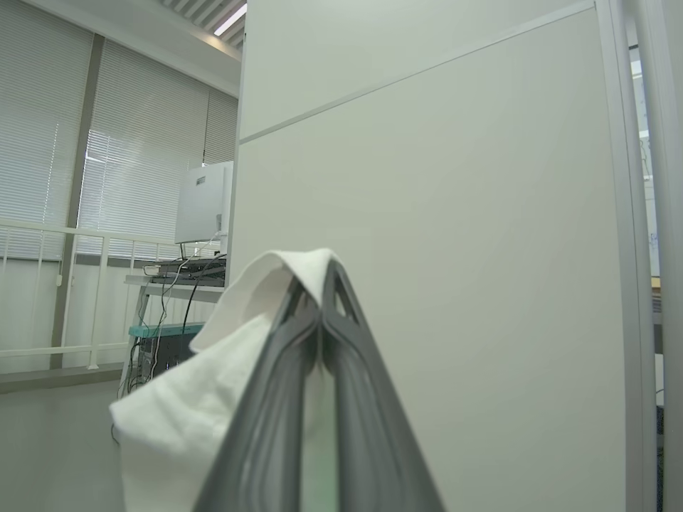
What's the distance to the spot at pixel [309, 31] from the camera position in inches?

38.7 in.

Distance to the spot at pixel [69, 305] exceeds distance to the spot at pixel [602, 303] by how much in inches?

75.1 in.

For the spot at pixel [533, 252] and the spot at pixel [3, 225], whose distance to the camera is larger?

The spot at pixel [3, 225].

Does the spot at pixel [588, 430] appear closer to the camera than the spot at pixel [104, 379] in this picture?

Yes.

how far is the spot at pixel [104, 379] from the spot at pixel [3, 225] in real life
Report lengths in inches.

50.3 in.

